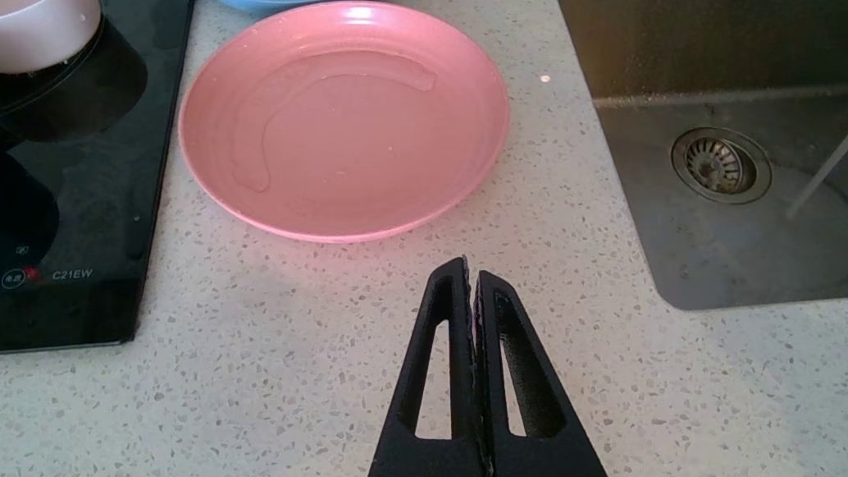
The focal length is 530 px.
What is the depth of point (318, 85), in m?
0.380
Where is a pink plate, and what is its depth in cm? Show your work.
Position in the image: (344, 119)
Edges: (180, 121), (508, 121)
Span in pixels = 508 - 180 = 328 px
True span ≈ 20.5 cm
Depth = focal length · true span / span in pixels = 530 · 20.5 / 328 = 33.1 cm
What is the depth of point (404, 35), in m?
0.386
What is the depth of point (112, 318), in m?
0.291
